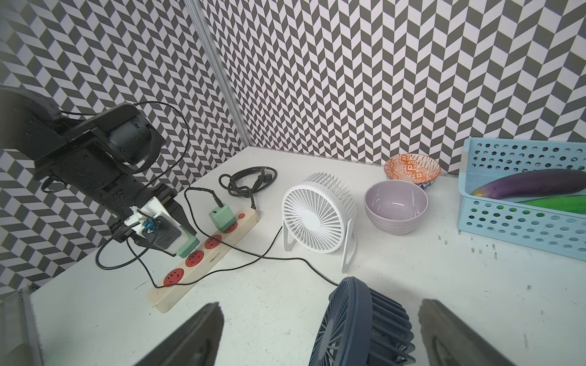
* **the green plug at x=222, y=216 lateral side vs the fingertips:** left
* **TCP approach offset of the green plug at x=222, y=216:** 31 centimeters
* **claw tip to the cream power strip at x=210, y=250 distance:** 39 centimeters
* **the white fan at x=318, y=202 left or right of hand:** right
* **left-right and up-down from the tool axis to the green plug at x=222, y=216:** 19 centimeters to the left / 16 centimeters down
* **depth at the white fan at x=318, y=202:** 32 centimeters
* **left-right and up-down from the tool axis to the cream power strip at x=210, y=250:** 20 centimeters to the left / 21 centimeters down
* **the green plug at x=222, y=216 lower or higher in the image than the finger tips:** higher
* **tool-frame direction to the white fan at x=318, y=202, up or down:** down
